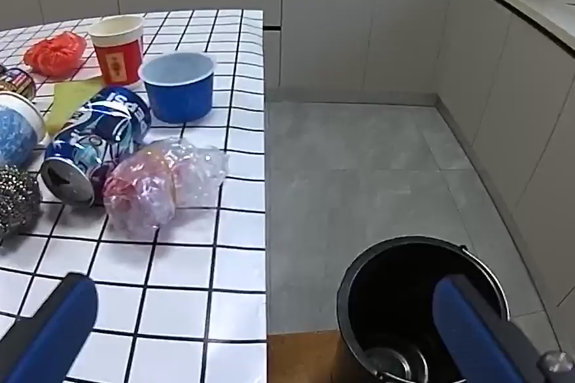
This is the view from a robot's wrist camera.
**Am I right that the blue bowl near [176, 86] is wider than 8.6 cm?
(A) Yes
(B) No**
B

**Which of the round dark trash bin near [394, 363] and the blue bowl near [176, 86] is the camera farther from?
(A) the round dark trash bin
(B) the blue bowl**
A

